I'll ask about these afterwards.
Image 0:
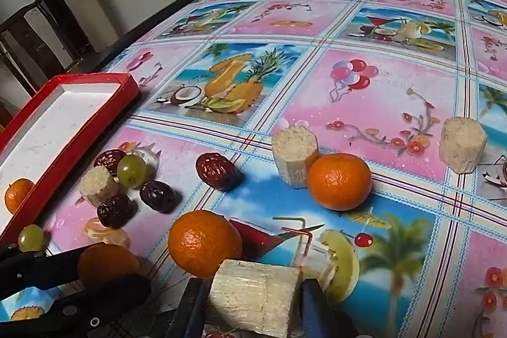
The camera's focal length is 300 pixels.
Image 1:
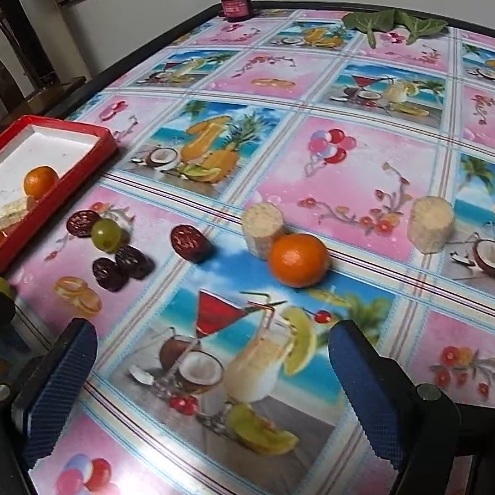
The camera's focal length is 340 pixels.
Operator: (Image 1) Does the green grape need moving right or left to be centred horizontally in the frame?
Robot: right
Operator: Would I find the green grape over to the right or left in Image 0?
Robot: left
